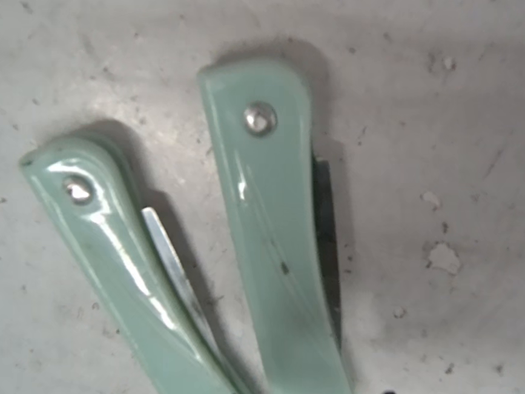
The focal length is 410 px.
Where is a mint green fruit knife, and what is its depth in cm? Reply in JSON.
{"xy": [78, 173], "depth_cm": 9.1}
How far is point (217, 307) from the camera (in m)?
0.112
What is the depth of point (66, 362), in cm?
12.8
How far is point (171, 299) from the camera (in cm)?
10.4
